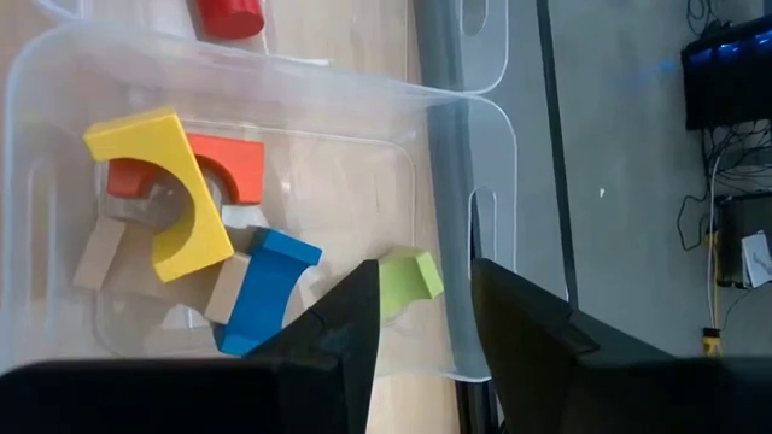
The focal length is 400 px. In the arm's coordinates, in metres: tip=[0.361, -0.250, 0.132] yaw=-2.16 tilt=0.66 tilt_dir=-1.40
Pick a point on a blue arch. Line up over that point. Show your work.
Blue arch: pixel (259, 289)
Where the gripper would land: (308, 268)
Error right in the image ≈ -0.022 m
Error up in the image ≈ -0.011 m
Image right, in the arm's axes = (cos(yaw), sin(yaw)) = (cos(-2.16), sin(-2.16)) = (-0.556, -0.831)
Image up, in the arm's axes = (-sin(yaw), cos(yaw)) = (0.831, -0.556)
Move = error right · image right + error up · image up = -0.022 · (-0.556, -0.831) + (-0.011) · (0.831, -0.556) = (0.003, 0.024) m
Goal = tip + move = (0.361, -0.250) + (0.003, 0.024) = (0.364, -0.226) m
Distance to move = √(0.003² + 0.024²) = 0.024 m
Lined up already (within 0.02 m)? 0.024 ≥ 0.02, so no
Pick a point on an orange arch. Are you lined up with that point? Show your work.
Orange arch: pixel (229, 163)
Where the gripper would land: (308, 268)
Error right in the image ≈ -0.039 m
Error up in the image ≈ 0.049 m
Image right, in the arm's axes = (cos(yaw), sin(yaw)) = (cos(-2.16), sin(-2.16)) = (-0.556, -0.831)
Image up, in the arm's axes = (-sin(yaw), cos(yaw)) = (0.831, -0.556)
Move = error right · image right + error up · image up = -0.039 · (-0.556, -0.831) + 0.049 · (0.831, -0.556) = (0.062, 0.005) m
Goal = tip + move = (0.361, -0.250) + (0.062, 0.005) = (0.423, -0.245) m
Distance to move = √(0.062² + 0.005²) = 0.062 m
Lined up (within 0.02 m)? 0.062 ≥ 0.02, so no
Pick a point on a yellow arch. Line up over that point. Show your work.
Yellow arch: pixel (202, 209)
Where the gripper would land: (308, 268)
Error right in the image ≈ -0.051 m
Error up in the image ≈ 0.025 m
Image right, in the arm's axes = (cos(yaw), sin(yaw)) = (cos(-2.16), sin(-2.16)) = (-0.556, -0.831)
Image up, in the arm's axes = (-sin(yaw), cos(yaw)) = (0.831, -0.556)
Move = error right · image right + error up · image up = -0.051 · (-0.556, -0.831) + 0.025 · (0.831, -0.556) = (0.049, 0.028) m
Goal = tip + move = (0.361, -0.250) + (0.049, 0.028) = (0.410, -0.222) m
Distance to move = √(0.049² + 0.028²) = 0.056 m
Lined up already (within 0.02 m)? 0.056 ≥ 0.02, so no
